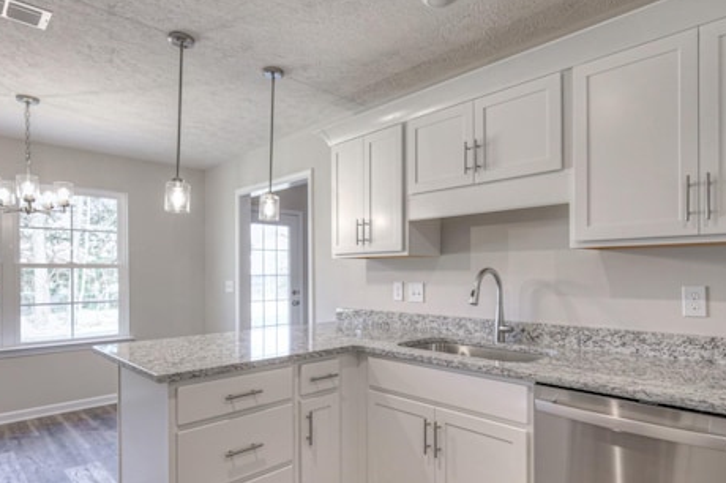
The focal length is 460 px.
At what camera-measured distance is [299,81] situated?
291 centimetres

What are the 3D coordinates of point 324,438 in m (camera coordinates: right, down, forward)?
(-0.18, 0.98, 2.21)

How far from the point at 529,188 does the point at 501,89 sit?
506 mm

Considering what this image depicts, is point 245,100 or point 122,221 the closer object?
point 245,100

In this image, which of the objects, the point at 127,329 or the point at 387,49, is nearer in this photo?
the point at 387,49

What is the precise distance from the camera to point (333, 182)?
3.08 metres

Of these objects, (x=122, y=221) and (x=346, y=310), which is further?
(x=122, y=221)

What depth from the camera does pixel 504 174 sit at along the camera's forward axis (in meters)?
2.12

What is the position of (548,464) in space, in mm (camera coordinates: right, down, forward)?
(690, 830, 1571)

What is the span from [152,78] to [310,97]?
3.04 ft

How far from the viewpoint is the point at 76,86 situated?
3085 mm

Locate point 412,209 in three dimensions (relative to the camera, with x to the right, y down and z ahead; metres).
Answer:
(0.29, -0.18, 2.58)

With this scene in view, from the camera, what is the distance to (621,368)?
1644 mm

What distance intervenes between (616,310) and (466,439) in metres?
0.91

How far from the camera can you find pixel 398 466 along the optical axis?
7.05 feet

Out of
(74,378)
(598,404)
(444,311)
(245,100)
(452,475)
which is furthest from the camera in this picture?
(74,378)

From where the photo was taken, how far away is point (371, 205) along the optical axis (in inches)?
111

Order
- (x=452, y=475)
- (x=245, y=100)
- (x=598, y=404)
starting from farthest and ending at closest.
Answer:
1. (x=245, y=100)
2. (x=452, y=475)
3. (x=598, y=404)

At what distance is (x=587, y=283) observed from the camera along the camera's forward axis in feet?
6.85

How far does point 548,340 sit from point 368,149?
153 cm

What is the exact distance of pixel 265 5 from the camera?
2111 millimetres

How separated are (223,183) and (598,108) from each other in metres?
4.03

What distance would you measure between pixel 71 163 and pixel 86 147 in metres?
0.20
